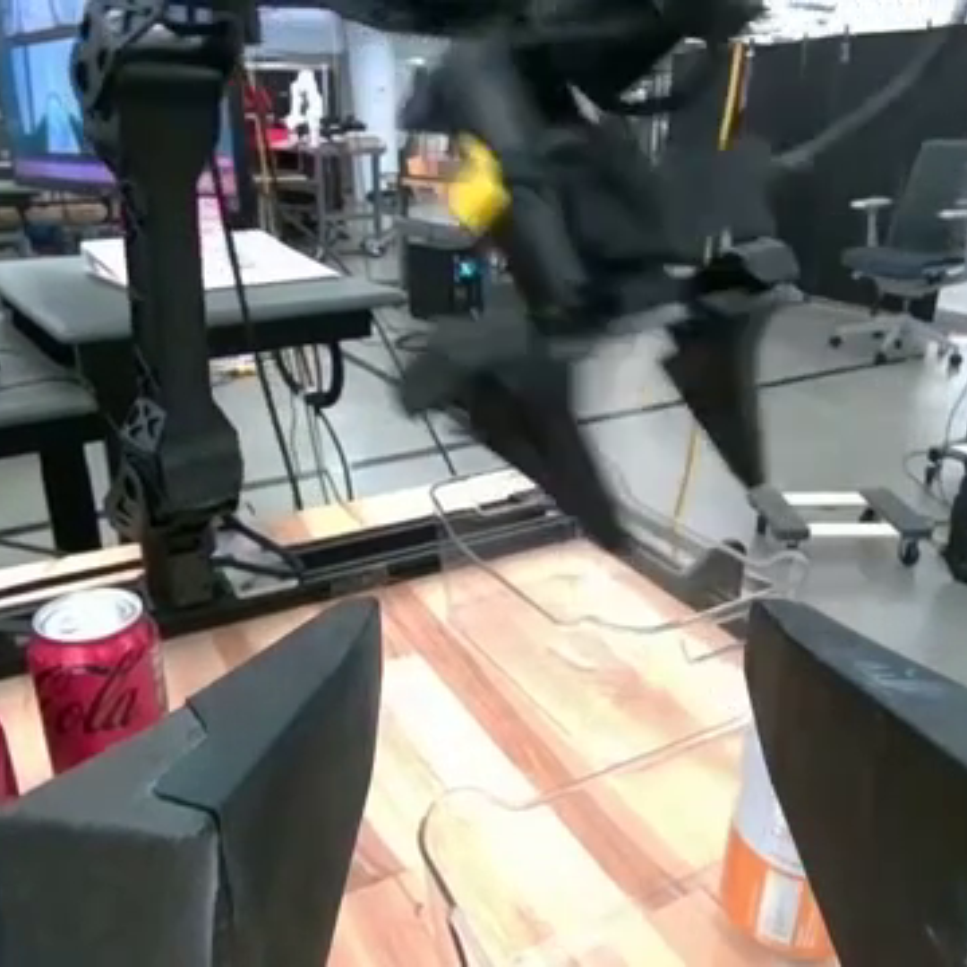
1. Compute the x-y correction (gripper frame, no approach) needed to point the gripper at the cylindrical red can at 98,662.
Left by 21.1 centimeters, then down by 18.6 centimeters.
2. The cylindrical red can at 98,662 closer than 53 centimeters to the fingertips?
Yes.
